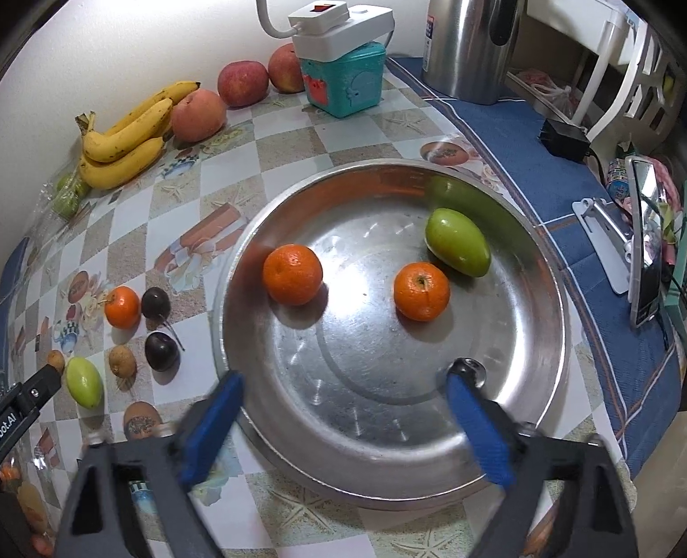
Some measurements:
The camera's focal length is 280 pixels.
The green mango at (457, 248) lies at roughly 6.6 inches from the camera.
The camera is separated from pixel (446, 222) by 6.7 inches.
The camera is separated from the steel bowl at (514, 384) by 5.7 inches.
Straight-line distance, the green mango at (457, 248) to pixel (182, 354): 8.2 inches.
